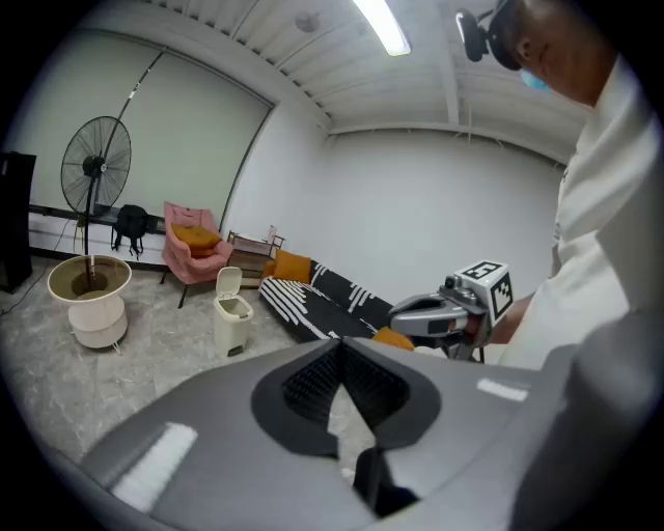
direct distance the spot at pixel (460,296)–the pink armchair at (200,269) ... 1.73 m
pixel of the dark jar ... no dark jar in this image
